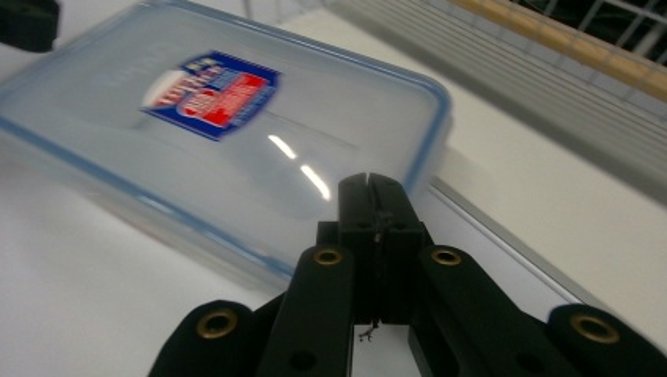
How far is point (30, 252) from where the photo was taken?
183mm

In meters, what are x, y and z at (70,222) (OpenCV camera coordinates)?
(-0.149, 0.019, 0.193)

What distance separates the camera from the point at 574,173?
20.1 cm

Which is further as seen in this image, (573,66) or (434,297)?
(573,66)

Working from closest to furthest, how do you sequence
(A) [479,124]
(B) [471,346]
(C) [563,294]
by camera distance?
(B) [471,346] < (C) [563,294] < (A) [479,124]

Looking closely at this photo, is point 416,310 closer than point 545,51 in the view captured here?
Yes

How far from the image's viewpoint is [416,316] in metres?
0.077

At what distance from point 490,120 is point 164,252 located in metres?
0.215

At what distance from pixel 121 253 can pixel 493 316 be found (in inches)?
7.45

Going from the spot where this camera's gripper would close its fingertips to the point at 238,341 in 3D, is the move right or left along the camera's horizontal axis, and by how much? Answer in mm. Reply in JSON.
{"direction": "left", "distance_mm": 24}

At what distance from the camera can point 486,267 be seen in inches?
7.06

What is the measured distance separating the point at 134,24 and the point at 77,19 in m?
0.162

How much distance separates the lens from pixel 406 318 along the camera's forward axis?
81mm

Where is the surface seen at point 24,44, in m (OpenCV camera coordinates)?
(-0.155, -0.073, 0.172)

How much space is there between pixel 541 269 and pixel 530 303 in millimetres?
19

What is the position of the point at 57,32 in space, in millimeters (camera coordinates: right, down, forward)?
(-142, -82, 175)

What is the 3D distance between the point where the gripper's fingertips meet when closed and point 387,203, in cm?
2.2

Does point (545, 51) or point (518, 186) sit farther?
point (545, 51)

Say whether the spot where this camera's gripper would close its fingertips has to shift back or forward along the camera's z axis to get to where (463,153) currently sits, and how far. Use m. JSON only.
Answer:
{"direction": "forward", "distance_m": 0.098}

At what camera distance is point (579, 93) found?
24.1 cm

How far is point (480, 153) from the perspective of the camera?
21.0cm

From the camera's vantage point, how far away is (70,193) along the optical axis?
204mm

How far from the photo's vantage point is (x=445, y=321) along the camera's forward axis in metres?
0.061

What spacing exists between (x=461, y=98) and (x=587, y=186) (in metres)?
0.094

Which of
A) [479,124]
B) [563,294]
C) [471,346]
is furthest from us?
[479,124]

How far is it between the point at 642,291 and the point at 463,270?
0.514 feet

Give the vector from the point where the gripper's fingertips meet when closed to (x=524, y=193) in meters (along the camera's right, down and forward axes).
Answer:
(0.101, -0.006, 0.081)
